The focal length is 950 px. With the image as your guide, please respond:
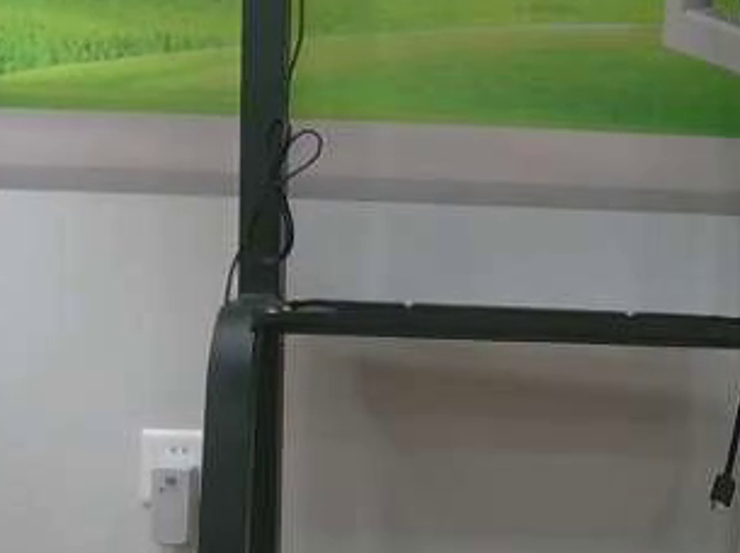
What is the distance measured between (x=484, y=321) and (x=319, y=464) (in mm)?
385

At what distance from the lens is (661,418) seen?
3.411 feet

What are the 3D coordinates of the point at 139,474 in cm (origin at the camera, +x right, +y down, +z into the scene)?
(-25.3, 22.0, 105.9)

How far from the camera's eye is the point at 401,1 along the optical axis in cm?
104.0

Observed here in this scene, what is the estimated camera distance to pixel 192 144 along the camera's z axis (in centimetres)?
105.2

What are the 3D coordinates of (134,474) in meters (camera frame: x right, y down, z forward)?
(-0.259, 0.221, 1.060)

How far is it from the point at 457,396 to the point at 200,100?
1.379 feet

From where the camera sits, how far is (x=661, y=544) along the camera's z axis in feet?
3.416

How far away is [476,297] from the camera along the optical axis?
3.383 feet

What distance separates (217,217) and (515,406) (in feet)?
1.264

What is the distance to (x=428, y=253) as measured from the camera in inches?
41.08

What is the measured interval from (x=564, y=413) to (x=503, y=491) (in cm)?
11.2

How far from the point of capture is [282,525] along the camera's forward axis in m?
1.058

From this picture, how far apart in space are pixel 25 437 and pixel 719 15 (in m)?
0.884

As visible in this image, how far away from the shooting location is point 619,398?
1.041 m

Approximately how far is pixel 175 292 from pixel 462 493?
0.385 m

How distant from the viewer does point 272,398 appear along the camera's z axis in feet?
3.062

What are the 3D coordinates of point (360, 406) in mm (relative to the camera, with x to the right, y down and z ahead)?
(-10, 145, 1052)
